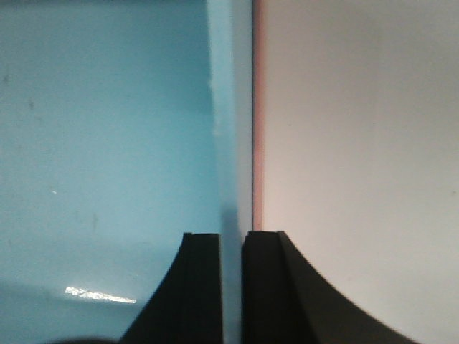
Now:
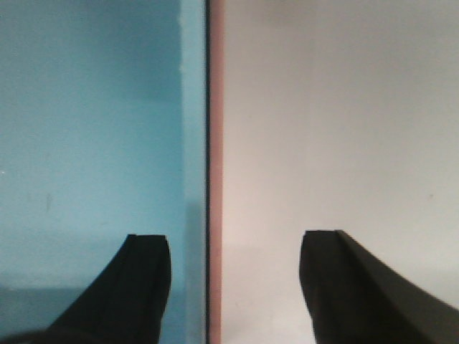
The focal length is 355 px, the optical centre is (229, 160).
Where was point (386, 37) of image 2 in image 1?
[411, 67]
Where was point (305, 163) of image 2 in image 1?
[346, 169]
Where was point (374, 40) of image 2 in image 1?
[401, 70]
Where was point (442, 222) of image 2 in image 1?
out of view
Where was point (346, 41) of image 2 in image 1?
[377, 71]
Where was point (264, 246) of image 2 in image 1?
[313, 239]
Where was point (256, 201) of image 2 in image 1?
[305, 201]
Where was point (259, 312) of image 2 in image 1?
hidden
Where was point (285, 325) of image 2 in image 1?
hidden
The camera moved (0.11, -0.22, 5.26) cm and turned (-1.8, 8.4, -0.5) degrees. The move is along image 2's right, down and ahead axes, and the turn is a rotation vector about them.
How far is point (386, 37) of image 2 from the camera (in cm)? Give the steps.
In image 1: (411, 67)
Lens distortion: small
Corrected for the turn = (411, 67) rotated by (1.8, -8.4, 0.5) degrees = (351, 62)
Parallax in x = 351 - 386 = -35 px
Pixels from centre = 351 - 229 = 122 px
Depth = (focal length * move right - pixels from centre * move ahead) / parallax = (355 * 0.11 - 122 * 5.26) / (-35) = (39.05 - 641.72) / (-35) = -602.67 / (-35) = 17.2 cm
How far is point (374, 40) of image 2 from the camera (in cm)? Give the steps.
In image 1: (401, 70)
Lens distortion: small
Corrected for the turn = (401, 70) rotated by (1.8, -8.4, 0.5) degrees = (342, 65)
Parallax in x = 342 - 374 = -32 px
Pixels from centre = 342 - 229 = 113 px
Depth = (focal length * move right - pixels from centre * move ahead) / parallax = (355 * 0.11 - 113 * 5.26) / (-32) = (39.05 - 594.38) / (-32) = -555.33 / (-32) = 17.4 cm
